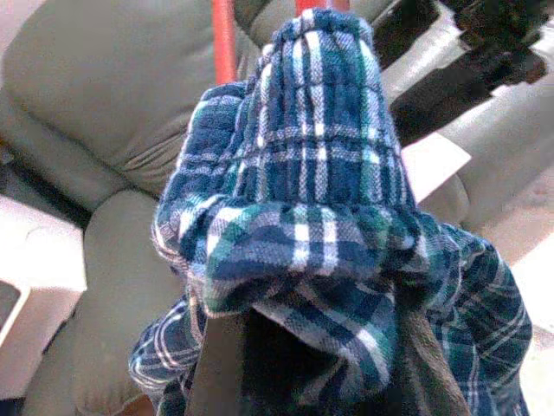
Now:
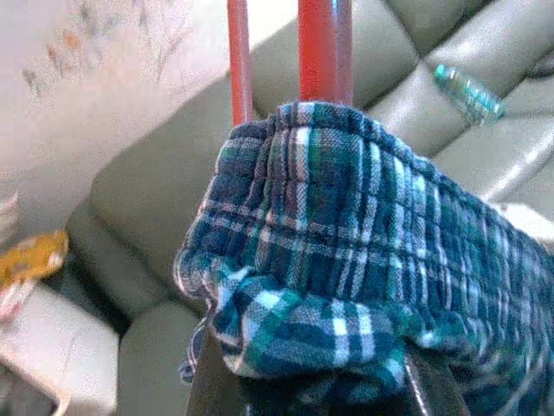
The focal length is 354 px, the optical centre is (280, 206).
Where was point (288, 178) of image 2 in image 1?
moved
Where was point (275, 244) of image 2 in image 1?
moved
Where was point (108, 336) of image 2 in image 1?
[69, 229]
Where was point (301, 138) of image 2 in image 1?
moved
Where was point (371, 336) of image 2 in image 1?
on the gripper
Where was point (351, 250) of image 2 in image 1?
moved
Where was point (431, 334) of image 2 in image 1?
on the gripper
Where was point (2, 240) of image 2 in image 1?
out of view
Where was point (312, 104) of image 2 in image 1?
moved
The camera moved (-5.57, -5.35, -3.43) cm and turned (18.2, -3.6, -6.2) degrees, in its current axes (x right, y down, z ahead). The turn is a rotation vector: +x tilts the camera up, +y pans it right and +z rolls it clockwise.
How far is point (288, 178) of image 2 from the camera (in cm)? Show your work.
Same point in image 1: it moved, so can't triangulate
Depth: about 6.8 cm
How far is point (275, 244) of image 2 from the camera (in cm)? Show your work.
Same point in image 1: it moved, so can't triangulate
Depth: about 6.7 cm
